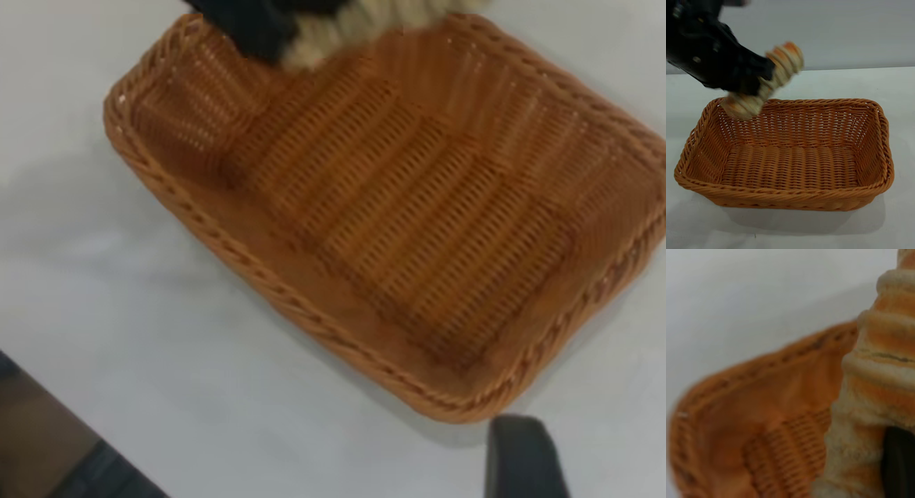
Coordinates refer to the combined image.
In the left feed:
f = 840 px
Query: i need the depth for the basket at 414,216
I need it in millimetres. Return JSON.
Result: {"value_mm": 544}
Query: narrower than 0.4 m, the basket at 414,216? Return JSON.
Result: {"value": true}
